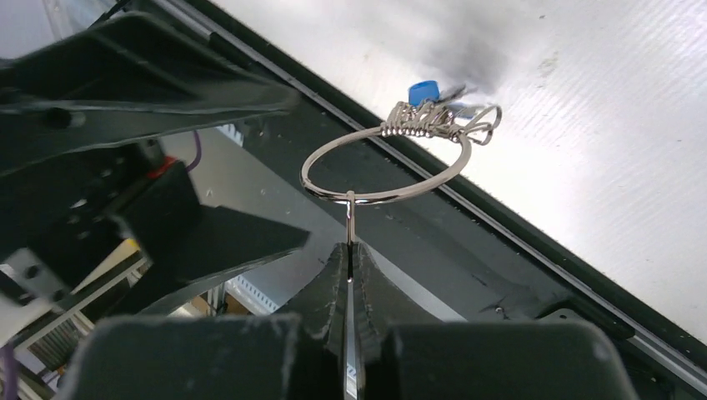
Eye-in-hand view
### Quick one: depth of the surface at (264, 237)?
22.3 centimetres

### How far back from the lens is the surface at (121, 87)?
14.5 centimetres

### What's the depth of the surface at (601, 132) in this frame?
25.7 centimetres

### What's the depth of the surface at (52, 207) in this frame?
14.7 centimetres

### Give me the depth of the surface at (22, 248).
15.0 centimetres

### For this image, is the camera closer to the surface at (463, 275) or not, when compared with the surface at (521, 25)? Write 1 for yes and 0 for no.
0

